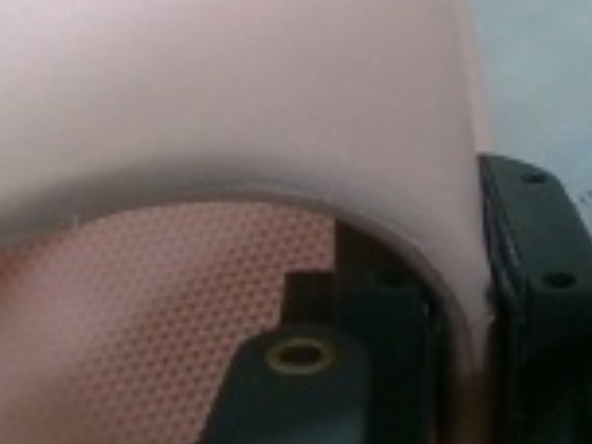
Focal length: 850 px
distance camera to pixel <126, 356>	14.5 cm
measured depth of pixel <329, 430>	6.7 cm
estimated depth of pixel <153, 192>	8.3 cm
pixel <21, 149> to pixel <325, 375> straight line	3.9 cm
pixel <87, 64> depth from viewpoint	9.6 cm
